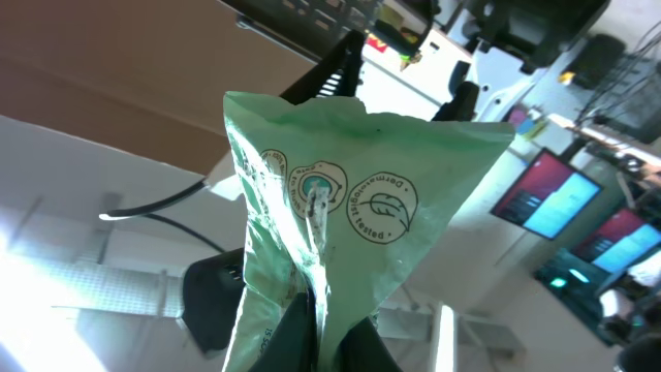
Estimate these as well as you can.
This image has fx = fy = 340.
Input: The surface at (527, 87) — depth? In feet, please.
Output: 1.1 feet
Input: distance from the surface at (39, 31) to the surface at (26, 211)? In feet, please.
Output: 7.5 feet
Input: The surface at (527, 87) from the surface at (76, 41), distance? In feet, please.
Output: 2.7 feet
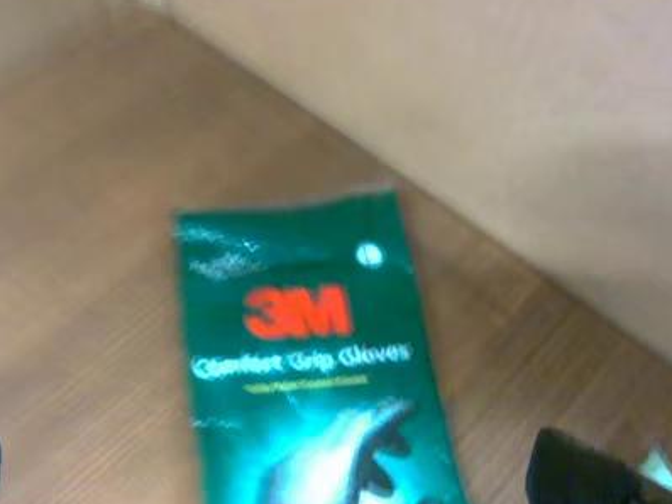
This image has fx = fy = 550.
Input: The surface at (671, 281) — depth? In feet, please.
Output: 1.0 feet
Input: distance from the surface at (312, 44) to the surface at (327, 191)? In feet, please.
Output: 0.3 feet
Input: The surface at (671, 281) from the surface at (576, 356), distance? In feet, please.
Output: 0.2 feet
